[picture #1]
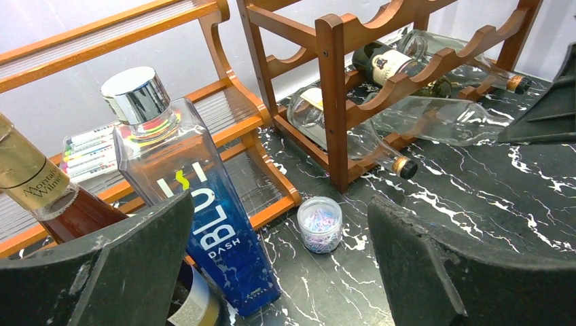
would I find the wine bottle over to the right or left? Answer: left
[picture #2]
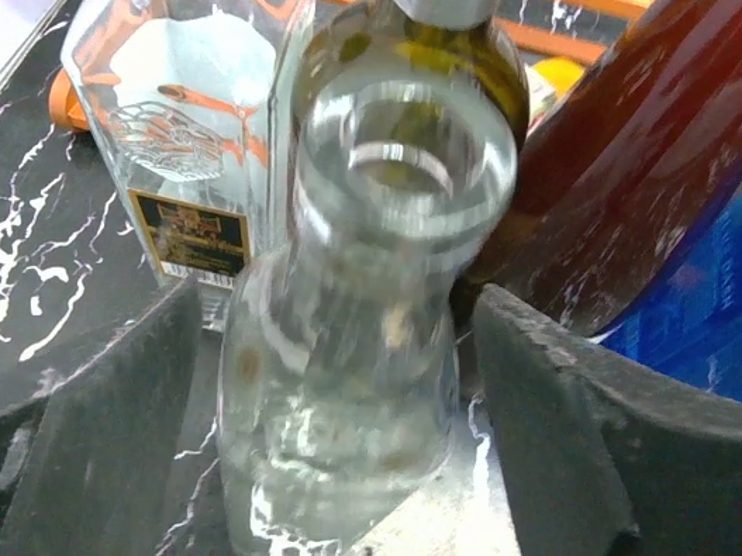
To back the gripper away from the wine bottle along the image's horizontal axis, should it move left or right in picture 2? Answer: left
